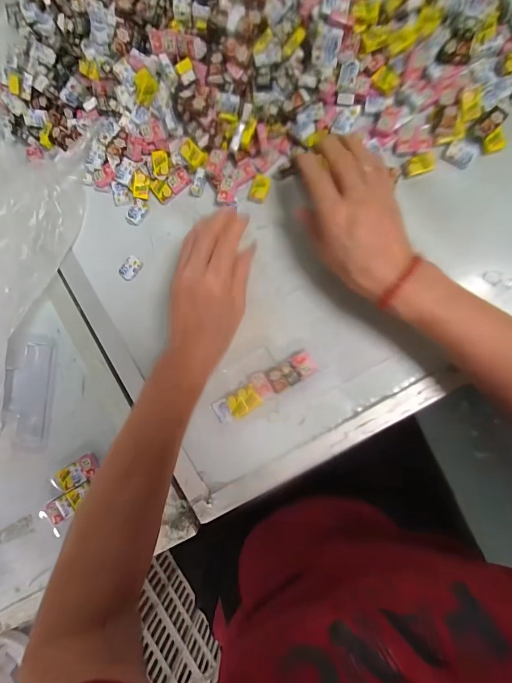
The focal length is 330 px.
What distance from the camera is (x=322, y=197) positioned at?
277mm

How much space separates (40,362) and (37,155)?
0.817ft

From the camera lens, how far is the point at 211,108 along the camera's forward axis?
1.120 feet

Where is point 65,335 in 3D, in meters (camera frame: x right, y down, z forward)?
(-0.233, -0.008, 0.409)

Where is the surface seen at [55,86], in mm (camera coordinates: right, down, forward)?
(-223, -284, 372)

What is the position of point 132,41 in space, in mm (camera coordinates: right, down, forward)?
(-126, -307, 342)

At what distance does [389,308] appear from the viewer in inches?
10.84

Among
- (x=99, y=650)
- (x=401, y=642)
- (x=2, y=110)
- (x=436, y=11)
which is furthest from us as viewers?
(x=2, y=110)

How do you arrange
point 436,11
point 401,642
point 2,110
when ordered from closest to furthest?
1. point 401,642
2. point 436,11
3. point 2,110

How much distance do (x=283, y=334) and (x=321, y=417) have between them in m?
0.098

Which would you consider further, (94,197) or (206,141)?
(94,197)

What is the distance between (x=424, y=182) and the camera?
0.339 metres

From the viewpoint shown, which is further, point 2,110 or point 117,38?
point 2,110

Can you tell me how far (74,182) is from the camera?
14.89 inches

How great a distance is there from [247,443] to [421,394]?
0.188 meters

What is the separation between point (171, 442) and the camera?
273 millimetres

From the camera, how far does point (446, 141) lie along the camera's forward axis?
1.078 feet

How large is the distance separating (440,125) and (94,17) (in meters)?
0.364

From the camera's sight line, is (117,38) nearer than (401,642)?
No

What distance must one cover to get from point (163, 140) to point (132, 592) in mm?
414

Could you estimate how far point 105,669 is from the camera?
0.217 metres

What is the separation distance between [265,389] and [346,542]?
0.544 feet

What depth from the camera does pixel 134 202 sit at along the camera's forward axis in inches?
15.00
